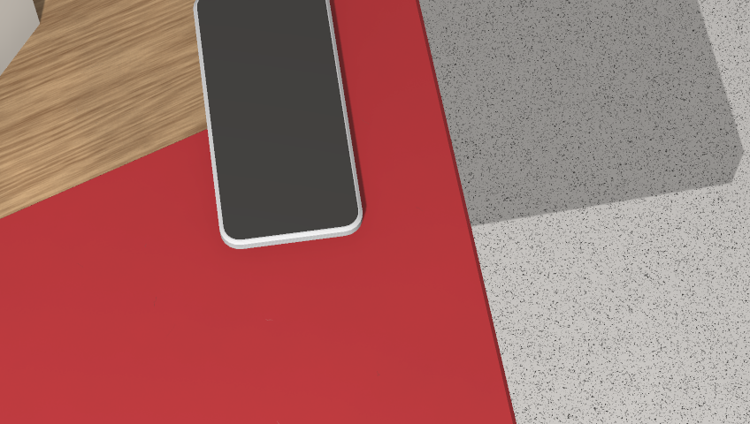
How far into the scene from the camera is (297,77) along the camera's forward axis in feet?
2.867

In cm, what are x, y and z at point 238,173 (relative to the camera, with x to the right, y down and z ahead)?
(-6.6, -1.8, 85.1)

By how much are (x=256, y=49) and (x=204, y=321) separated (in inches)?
5.64

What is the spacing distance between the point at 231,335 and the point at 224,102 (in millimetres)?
119

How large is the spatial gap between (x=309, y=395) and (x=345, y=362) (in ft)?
0.075

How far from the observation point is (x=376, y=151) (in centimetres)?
86.7

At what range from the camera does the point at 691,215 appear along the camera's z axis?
70.47 inches

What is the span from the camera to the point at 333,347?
2.701 ft

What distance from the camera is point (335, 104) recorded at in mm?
868

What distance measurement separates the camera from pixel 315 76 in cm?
87.4

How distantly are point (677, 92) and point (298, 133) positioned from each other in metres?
1.054

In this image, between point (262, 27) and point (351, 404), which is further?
point (262, 27)

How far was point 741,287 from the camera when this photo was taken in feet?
5.765

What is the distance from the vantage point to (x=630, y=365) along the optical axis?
1.721 m

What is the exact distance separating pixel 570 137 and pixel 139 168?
3.335 feet

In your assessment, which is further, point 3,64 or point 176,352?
point 3,64

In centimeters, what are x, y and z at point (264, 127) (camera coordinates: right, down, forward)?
(-5.3, -4.1, 86.2)

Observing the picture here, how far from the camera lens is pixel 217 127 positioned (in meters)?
0.862

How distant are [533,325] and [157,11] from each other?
2.971 feet

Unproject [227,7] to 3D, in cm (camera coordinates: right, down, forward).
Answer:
(-7.4, -10.3, 89.0)
